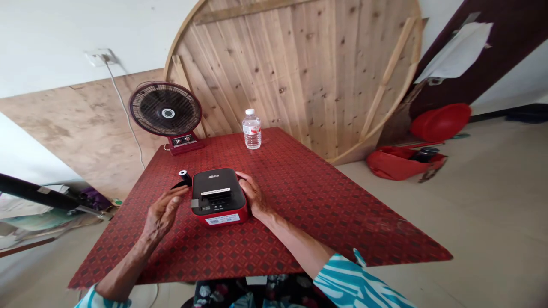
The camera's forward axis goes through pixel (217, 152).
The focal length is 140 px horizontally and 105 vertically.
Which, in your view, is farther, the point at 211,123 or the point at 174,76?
the point at 211,123

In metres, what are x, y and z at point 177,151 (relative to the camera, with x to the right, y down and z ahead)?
(-0.219, -0.007, 0.744)

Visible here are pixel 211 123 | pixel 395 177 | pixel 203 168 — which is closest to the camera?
pixel 203 168

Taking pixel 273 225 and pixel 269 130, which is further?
pixel 269 130

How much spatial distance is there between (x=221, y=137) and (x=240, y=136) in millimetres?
116

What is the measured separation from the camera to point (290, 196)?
0.393 metres

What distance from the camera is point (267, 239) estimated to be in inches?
12.08

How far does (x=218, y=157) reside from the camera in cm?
63.0

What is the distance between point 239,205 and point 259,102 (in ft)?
2.775

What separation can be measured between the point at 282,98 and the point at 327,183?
759mm

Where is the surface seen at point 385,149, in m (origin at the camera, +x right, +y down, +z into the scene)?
(1.681, -0.038, 1.380)

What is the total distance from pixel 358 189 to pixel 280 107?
2.483ft

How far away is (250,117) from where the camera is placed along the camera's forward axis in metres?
0.533

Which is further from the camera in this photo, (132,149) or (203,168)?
(132,149)

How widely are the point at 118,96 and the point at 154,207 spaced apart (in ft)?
2.980

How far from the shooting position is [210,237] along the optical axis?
0.331 m

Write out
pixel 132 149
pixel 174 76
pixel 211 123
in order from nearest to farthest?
pixel 174 76 → pixel 211 123 → pixel 132 149

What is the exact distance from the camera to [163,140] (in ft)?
3.399

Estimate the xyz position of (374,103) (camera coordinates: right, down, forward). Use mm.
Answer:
(1219, -506, 1069)

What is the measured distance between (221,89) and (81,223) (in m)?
2.431

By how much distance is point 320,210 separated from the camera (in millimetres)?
346

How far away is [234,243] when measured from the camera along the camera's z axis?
0.310 metres

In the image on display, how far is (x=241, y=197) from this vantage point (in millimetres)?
304
